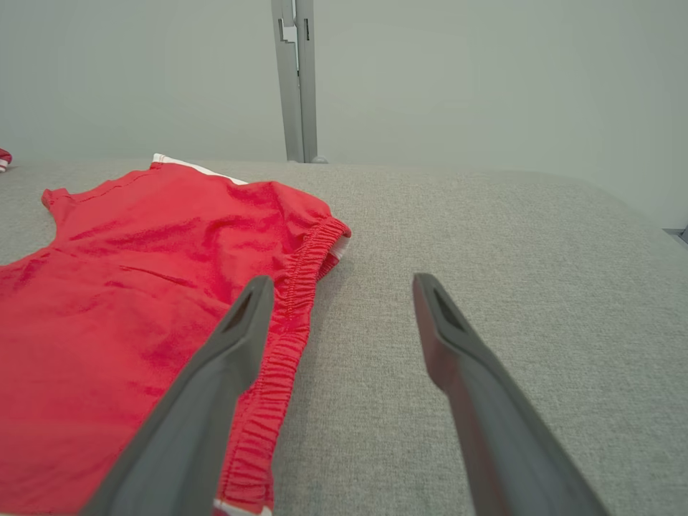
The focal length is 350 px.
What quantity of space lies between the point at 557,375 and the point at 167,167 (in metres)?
0.392

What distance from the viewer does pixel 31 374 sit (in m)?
0.182

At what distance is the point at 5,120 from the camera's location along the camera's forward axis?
70.2 centimetres

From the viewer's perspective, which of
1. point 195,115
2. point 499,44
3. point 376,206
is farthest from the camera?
point 195,115

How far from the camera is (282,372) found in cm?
15.5

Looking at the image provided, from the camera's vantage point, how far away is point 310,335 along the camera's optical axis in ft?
0.701

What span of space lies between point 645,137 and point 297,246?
83.8 cm

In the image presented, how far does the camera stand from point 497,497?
5.8cm

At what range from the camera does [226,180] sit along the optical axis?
1.134ft

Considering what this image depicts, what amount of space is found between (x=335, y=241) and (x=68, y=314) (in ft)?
0.580

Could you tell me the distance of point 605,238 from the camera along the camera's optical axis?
31.8 centimetres

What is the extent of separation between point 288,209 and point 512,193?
0.842 ft

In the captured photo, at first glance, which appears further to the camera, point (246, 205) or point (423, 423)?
point (246, 205)

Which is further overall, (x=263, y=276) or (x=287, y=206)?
(x=287, y=206)

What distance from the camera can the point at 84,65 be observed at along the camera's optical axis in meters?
0.639

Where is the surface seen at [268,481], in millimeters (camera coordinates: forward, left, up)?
(124, 27, -80)

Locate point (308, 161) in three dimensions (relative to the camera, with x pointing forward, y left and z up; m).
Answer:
(0.760, 0.077, 0.210)

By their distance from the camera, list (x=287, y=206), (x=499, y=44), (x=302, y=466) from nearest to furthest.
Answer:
(x=302, y=466) → (x=287, y=206) → (x=499, y=44)

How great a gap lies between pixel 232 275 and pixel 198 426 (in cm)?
16.5

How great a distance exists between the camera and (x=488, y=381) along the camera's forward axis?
0.071 metres

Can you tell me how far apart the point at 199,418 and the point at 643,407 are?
23.1 centimetres

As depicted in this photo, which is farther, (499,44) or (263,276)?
(499,44)

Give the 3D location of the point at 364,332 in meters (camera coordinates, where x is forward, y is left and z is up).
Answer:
(0.217, -0.013, -0.046)
